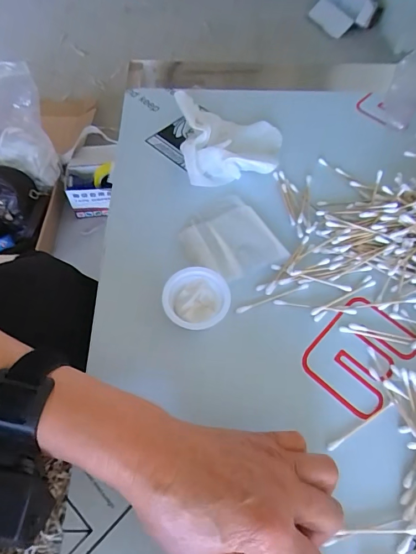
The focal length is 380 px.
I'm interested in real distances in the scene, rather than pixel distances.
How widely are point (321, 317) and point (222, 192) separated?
0.544ft

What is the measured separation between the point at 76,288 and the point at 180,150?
0.614ft

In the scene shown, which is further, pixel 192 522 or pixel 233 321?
pixel 233 321

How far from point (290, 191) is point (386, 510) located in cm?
28.8

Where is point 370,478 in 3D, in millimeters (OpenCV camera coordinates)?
(117, 145, 270)

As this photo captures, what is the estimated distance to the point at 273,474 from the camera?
219 millimetres

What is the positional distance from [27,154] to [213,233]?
2.159 feet

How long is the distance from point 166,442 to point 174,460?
12 millimetres

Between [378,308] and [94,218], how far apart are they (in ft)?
2.51

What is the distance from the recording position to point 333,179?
16.02 inches

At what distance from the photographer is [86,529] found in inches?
9.87

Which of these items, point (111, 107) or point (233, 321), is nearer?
point (233, 321)

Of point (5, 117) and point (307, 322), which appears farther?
point (5, 117)

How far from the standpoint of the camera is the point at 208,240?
360 mm

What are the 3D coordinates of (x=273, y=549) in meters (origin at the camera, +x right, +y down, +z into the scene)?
(0.034, 0.141, 0.194)

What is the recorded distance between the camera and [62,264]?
35.1 cm

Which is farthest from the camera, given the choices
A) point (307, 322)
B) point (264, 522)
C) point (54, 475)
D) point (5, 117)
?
point (5, 117)

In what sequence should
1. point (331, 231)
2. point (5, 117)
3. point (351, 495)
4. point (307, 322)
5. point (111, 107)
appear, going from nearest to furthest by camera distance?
point (351, 495)
point (307, 322)
point (331, 231)
point (5, 117)
point (111, 107)

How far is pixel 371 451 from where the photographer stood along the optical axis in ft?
0.91

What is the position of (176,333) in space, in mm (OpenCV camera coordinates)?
(-27, 48, 321)

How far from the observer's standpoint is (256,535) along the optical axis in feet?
0.63

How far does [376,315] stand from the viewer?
327 millimetres

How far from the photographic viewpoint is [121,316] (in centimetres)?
33.7
